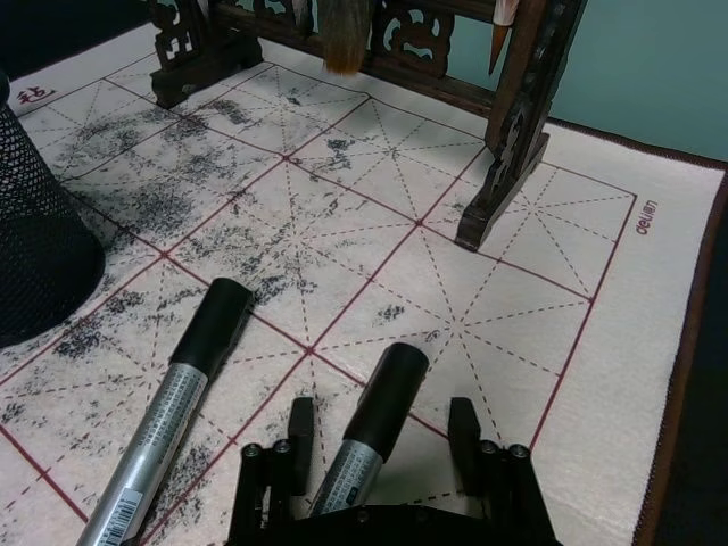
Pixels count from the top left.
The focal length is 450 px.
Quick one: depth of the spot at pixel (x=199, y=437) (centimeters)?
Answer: 18.1 cm
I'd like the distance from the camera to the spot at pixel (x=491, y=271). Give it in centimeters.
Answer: 23.7 cm
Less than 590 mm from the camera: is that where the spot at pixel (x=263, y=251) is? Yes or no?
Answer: yes
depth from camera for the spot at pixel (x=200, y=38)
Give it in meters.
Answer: 0.329 m
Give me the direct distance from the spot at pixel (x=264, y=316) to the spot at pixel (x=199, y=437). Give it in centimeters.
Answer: 6.1 cm
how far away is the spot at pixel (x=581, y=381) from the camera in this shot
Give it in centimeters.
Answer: 19.6 cm
